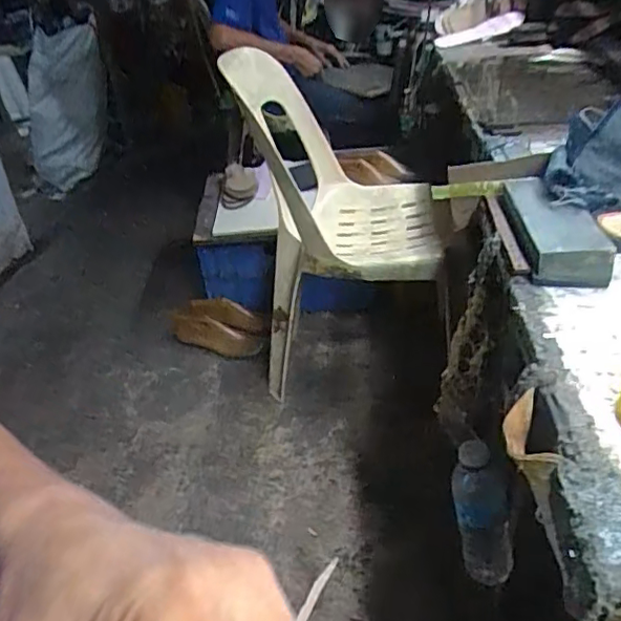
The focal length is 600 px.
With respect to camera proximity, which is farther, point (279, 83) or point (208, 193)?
point (208, 193)

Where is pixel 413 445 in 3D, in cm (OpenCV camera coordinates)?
(22.4, 29.2, 129.7)

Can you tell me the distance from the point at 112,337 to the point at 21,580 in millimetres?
1696

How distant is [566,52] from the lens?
3.692ft

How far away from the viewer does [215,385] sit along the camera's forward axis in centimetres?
162.1

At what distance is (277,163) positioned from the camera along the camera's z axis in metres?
1.18

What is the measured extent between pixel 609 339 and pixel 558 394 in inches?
3.59

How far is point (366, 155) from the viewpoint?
1.77 m

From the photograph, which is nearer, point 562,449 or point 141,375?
point 562,449

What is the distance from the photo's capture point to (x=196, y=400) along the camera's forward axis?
1.60 m

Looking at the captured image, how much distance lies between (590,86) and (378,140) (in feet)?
3.38

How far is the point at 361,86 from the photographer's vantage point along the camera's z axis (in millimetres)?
2044

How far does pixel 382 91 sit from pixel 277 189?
0.92 m

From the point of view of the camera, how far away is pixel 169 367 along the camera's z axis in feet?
5.59

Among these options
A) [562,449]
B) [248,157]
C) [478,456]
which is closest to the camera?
[562,449]

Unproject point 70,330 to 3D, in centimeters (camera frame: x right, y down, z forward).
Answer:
(-74.6, 6.4, 186.4)

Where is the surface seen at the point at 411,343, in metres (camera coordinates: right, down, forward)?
(0.299, 0.098, 1.769)

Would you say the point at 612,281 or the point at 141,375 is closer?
the point at 612,281

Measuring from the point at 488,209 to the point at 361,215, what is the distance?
804 millimetres

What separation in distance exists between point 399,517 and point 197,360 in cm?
80.1

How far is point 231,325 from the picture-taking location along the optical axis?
1.78 meters

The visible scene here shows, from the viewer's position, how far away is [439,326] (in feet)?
5.29

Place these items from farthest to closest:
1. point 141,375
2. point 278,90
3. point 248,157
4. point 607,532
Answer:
point 248,157 → point 141,375 → point 278,90 → point 607,532
